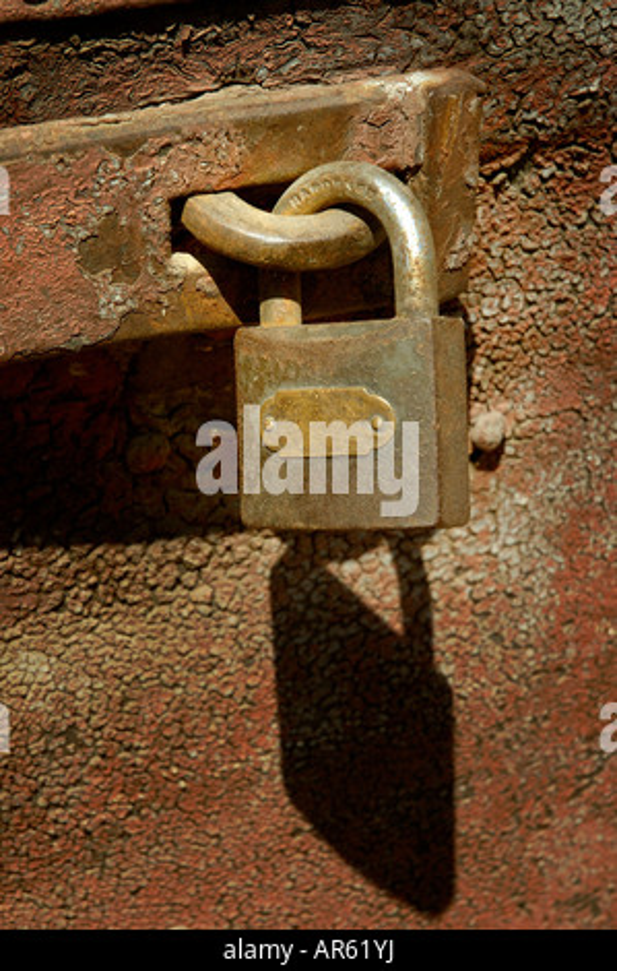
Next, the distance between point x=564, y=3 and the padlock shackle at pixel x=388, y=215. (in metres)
Approx. 0.088 m
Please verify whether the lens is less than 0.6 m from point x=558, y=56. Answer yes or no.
Yes
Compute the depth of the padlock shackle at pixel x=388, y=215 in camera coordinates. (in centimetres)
Approx. 31.9 cm
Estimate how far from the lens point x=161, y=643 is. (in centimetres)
Approx. 40.7 cm
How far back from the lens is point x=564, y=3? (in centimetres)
Approx. 36.2 cm
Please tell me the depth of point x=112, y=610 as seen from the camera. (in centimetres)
Approx. 40.5 cm
